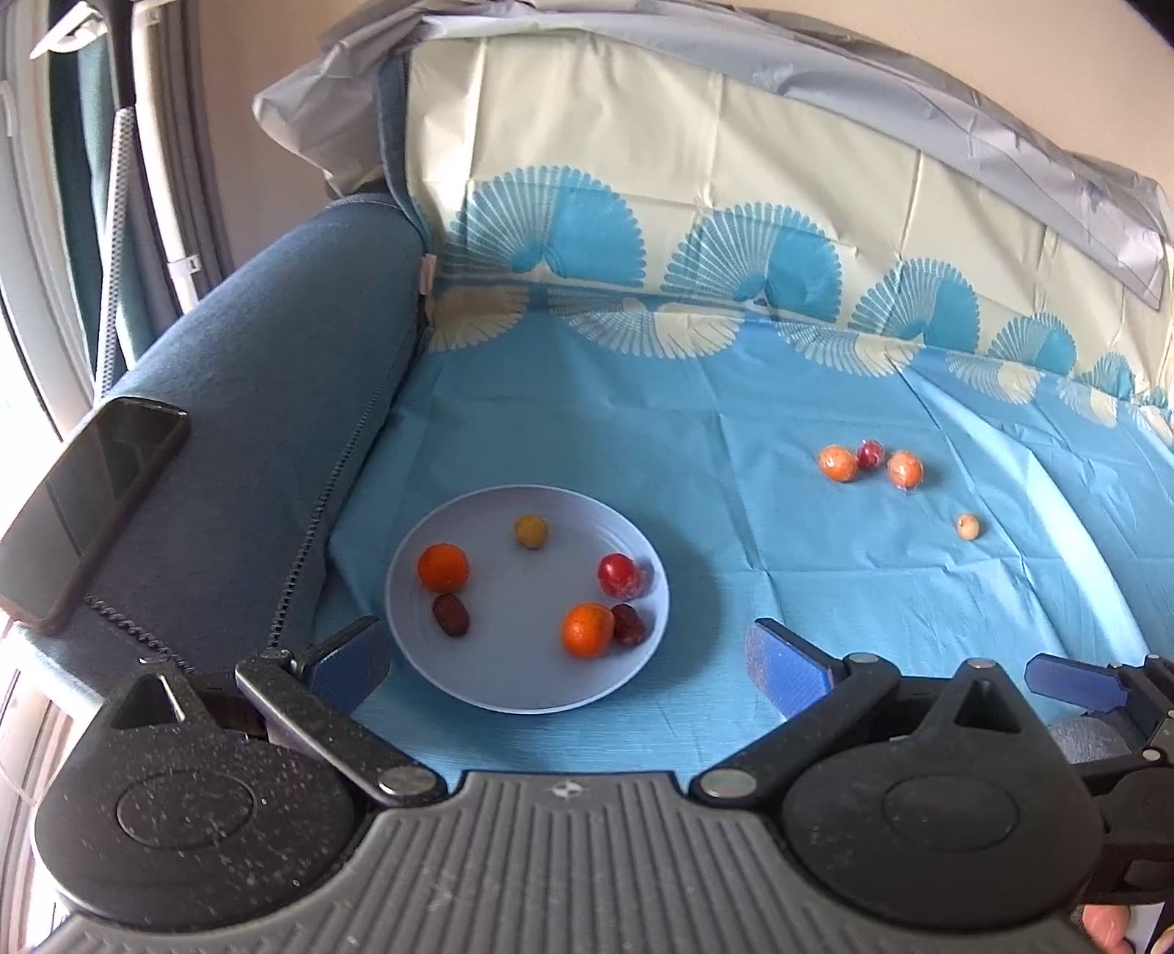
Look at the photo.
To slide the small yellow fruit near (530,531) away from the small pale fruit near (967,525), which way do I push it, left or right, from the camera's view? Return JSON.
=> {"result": "left"}
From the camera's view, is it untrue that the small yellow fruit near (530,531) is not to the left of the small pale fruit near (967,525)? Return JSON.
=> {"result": "yes"}
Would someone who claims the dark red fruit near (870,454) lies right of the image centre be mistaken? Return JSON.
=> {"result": "no"}
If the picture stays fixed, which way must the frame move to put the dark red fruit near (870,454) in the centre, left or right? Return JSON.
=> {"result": "right"}
